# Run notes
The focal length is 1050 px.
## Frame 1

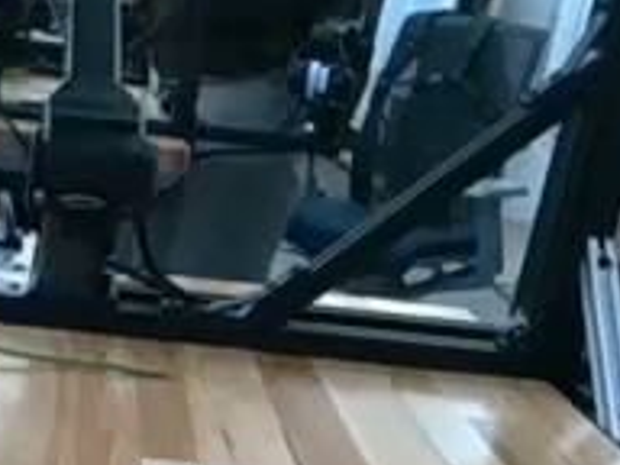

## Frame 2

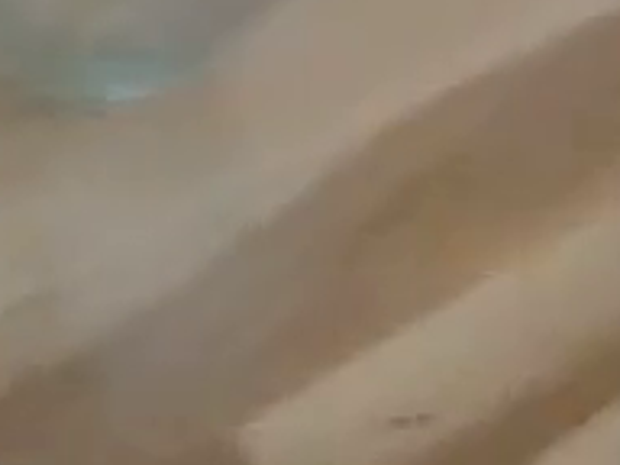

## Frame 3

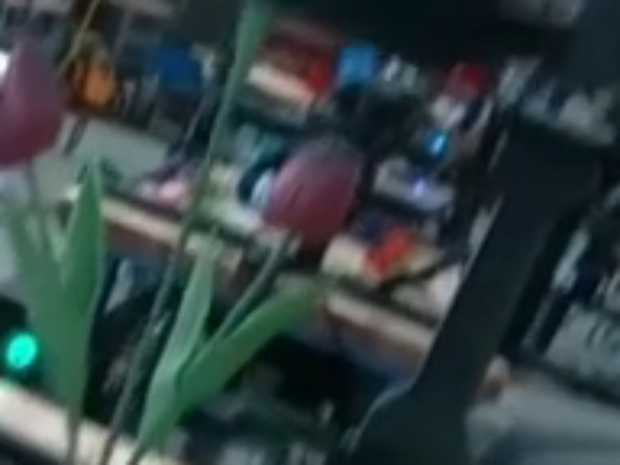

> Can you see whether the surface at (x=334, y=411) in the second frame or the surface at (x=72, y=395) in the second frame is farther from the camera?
surface at (x=334, y=411) in the second frame
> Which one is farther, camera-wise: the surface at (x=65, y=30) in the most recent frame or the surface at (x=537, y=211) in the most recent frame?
surface at (x=65, y=30) in the most recent frame
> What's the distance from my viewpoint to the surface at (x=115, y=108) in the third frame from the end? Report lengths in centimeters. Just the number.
72.2
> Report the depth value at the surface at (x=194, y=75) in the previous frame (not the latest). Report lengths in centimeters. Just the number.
23.9
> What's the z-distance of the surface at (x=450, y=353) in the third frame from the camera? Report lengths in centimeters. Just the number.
64.7
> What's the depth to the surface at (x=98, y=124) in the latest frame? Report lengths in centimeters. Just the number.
540.5
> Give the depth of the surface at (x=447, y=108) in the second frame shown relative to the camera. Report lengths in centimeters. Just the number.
27.5
